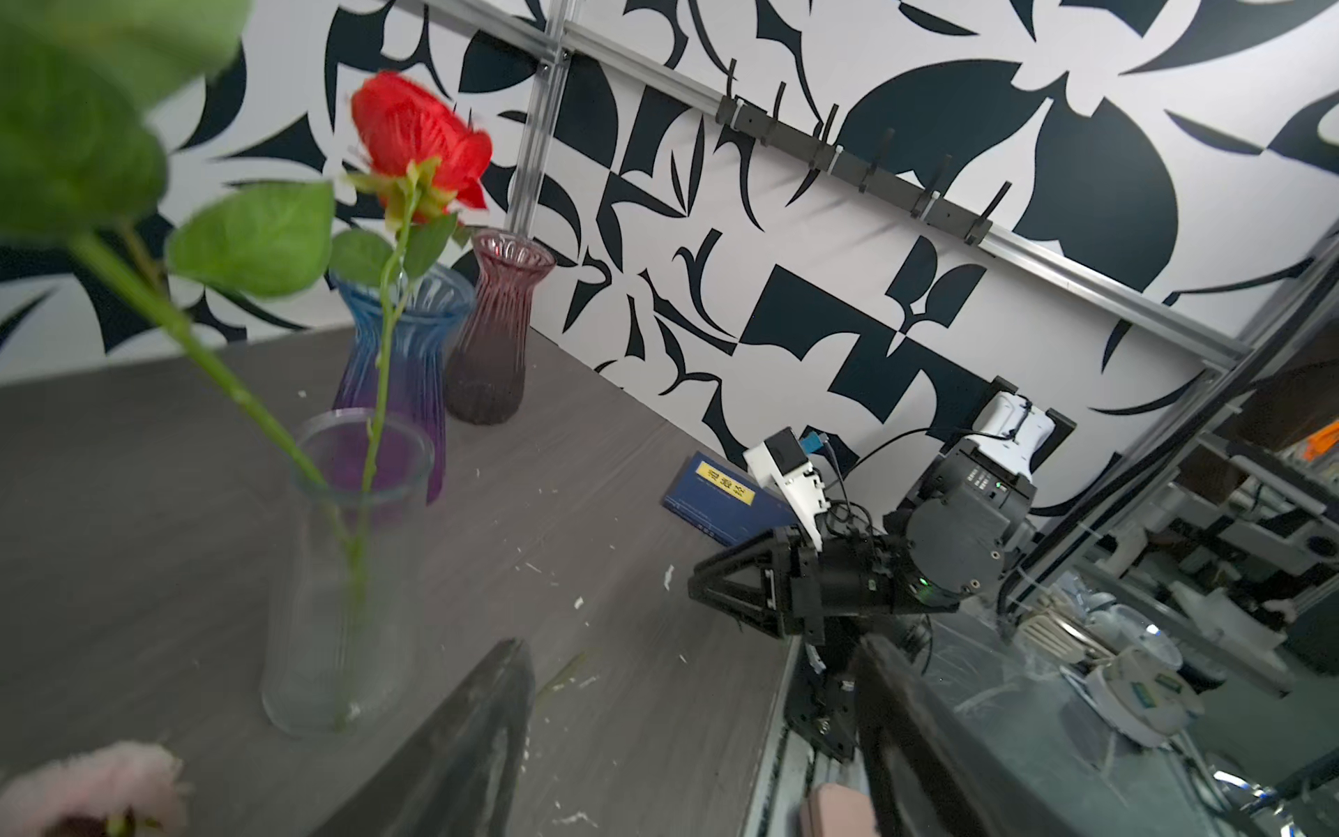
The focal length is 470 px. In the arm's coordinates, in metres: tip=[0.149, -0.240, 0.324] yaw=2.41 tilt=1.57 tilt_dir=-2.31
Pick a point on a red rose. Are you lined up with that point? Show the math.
Red rose: at (411, 129)
Where the gripper would land if lowered straight down: below the image
Error right in the image ≈ -0.181 m
Error up in the image ≈ 0.254 m
Image right, in the arm's axes = (cos(yaw), sin(yaw)) = (cos(2.41), sin(2.41)) = (-0.744, 0.668)
Image up, in the arm's axes = (-sin(yaw), cos(yaw)) = (-0.668, -0.744)
Move = error right · image right + error up · image up = -0.181 · (-0.744, 0.668) + 0.254 · (-0.668, -0.744) = (-0.035, -0.310) m
Goal = tip + move = (0.149, -0.240) + (-0.035, -0.310) = (0.114, -0.550) m
Distance to move = √((-0.035)² + (-0.310)²) = 0.312 m
Lined up (within 0.02 m)? 0.312 ≥ 0.02, so no
